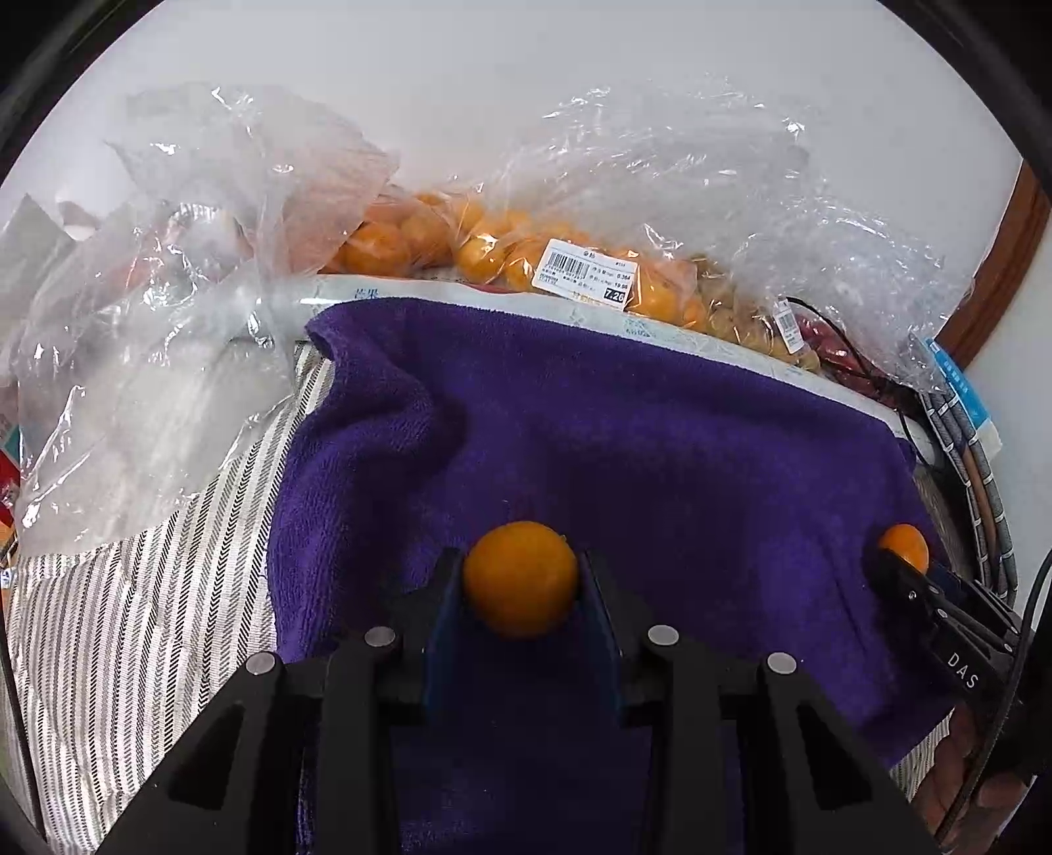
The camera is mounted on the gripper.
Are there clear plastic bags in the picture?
Yes, there are several clear plastic bags along the back.

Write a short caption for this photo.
A black gripper holds a round orange fruit above soft cloth, with bagged produce behind it.

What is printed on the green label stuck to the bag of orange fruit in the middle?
The label is white rather than green, and it has a barcode and printed text on it.

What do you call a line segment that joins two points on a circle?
It is called a chord.

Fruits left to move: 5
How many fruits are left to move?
5 fruits

Determine the physical width of the small smooth orange fruit at (520, 577). A rough figure will do. Write numbers in words.
Three centimetres

